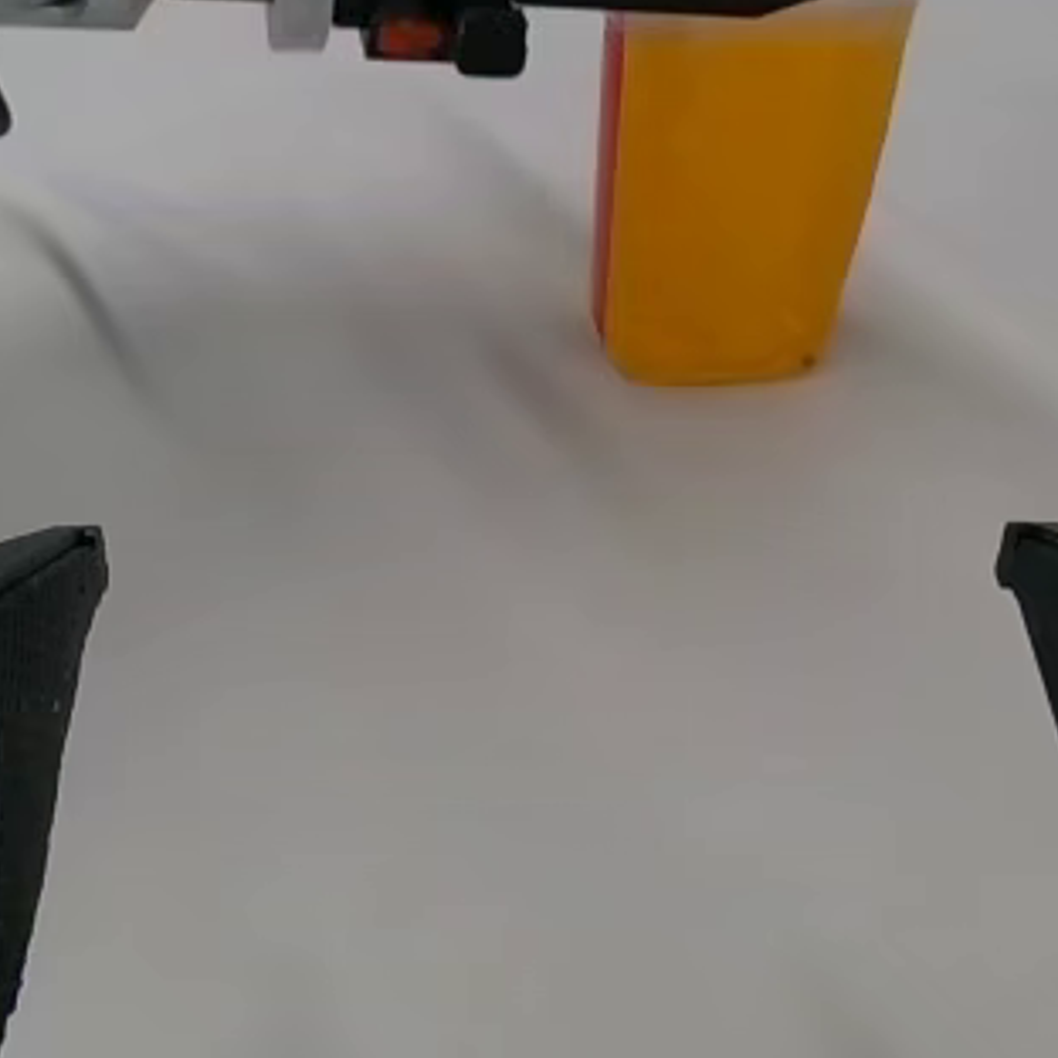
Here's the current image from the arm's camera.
Could you tell me whether the bright orange-yellow translucent drink near (744, 127) would fit into a gap 10 centimetres wide?
(A) Yes
(B) No

(A) Yes

What's the range from the camera to the bright orange-yellow translucent drink near (744, 127)?
(A) 27.4 centimetres
(B) 17.3 centimetres

(A) 27.4 centimetres

